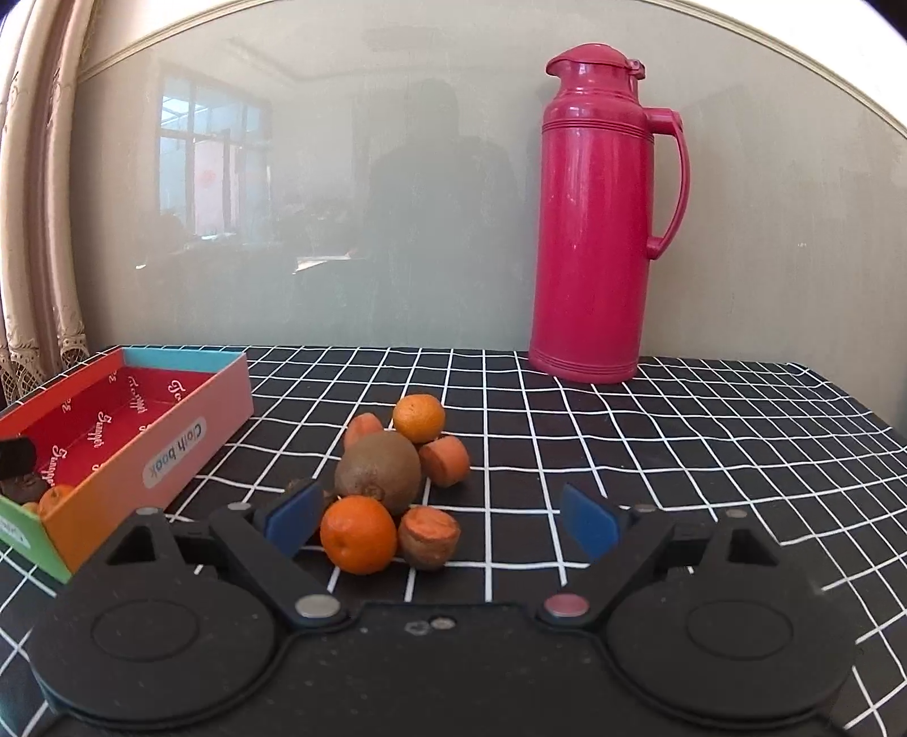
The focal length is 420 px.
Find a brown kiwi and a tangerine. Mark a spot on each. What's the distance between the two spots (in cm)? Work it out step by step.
Brown kiwi: at (379, 466), depth ≈ 22.6 cm
Tangerine: at (357, 530), depth ≈ 18.7 cm
Gap in the image plane ≈ 2.5 cm
Depth gap = 22.6 - 18.7 = 3.9 cm
Distance = √(gap in the image plane² + depth gap²) = √(2.5² + 3.9²) = 4.6 cm
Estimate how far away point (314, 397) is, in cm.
39.9
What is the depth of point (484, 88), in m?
0.439
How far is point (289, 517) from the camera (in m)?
0.104
